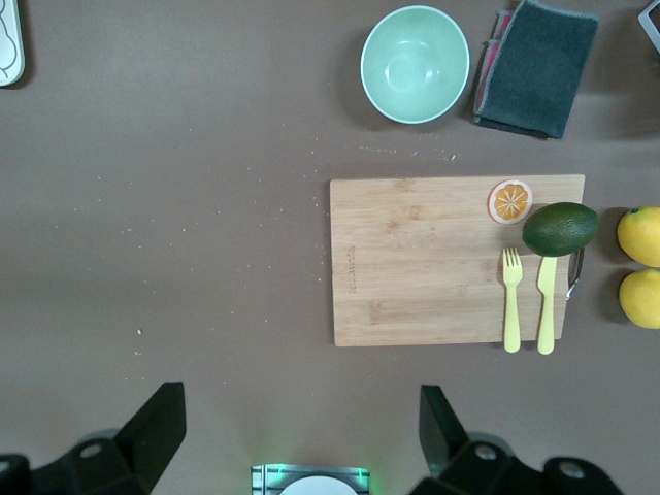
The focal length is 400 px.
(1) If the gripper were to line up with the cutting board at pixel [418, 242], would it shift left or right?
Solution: right
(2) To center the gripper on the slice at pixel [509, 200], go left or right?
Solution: right
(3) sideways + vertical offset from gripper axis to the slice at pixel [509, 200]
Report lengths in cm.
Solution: right by 24, up by 8
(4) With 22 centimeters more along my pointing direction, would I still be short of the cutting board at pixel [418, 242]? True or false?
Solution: true
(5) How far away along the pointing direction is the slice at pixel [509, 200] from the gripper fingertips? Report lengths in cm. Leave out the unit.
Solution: 36
